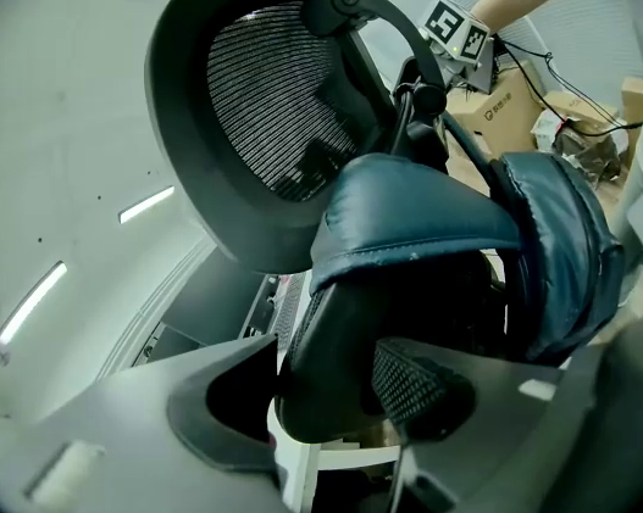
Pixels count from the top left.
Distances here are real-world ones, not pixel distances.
1. Report the point-to-point distance between the point at (471,118) and the point at (170,266).
Just about 169.6 in.
2. Report the point-to-point distance between the point at (222,260) and the point at (172,219).
Just about 143.1 in.
3. Report the point-to-point distance between the point at (211,272) and the point at (219,290).
Just about 3.7 in.
4. farther from camera: the point at (195,300) than the point at (222,260)?
no
5. the depth at the point at (471,118)?
Somewhere near 30.3 in.
6. how far away is the point at (172,219) from the camera in this shot
About 125.8 in from the camera.
